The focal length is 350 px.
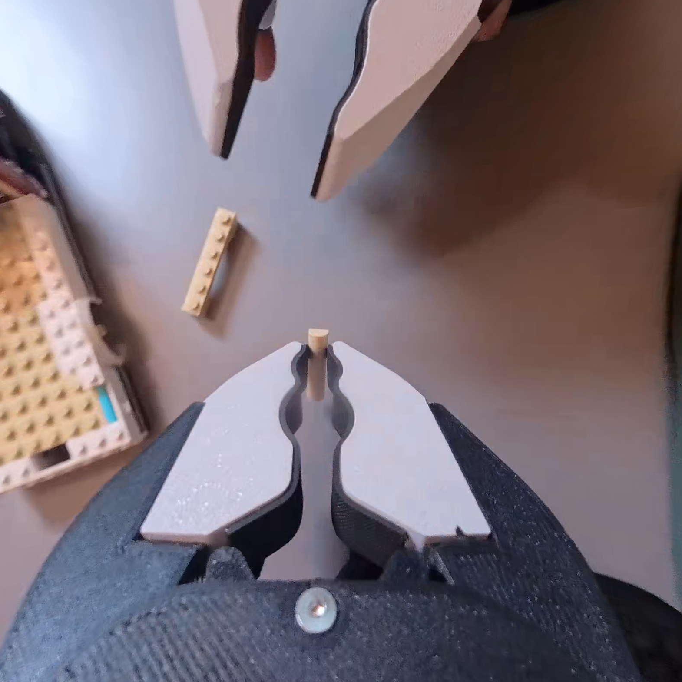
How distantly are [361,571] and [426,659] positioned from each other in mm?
122

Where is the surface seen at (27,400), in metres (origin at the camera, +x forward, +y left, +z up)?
(0.131, 0.127, -0.024)

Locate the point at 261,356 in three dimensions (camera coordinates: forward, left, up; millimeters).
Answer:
(163, 39, -8)

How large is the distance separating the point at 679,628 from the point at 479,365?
0.465 feet

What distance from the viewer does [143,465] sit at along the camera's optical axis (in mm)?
72

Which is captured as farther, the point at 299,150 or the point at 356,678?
the point at 299,150

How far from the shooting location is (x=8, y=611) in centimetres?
13.8

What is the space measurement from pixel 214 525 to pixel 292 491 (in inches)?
0.63

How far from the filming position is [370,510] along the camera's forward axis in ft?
0.216

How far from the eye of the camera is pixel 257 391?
97mm

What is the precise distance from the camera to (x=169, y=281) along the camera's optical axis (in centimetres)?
16.1

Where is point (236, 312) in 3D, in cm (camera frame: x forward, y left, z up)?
(16.3, 5.0, 1.3)

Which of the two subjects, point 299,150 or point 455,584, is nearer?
point 455,584

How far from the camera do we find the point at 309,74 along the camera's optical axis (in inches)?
6.99

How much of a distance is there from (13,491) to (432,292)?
21.6 cm

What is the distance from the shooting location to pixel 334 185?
0.111m

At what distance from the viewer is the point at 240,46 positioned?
0.294ft

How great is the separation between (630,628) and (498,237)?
183 millimetres

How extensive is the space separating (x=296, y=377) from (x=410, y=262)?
0.298 feet

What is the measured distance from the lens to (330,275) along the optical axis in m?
0.170
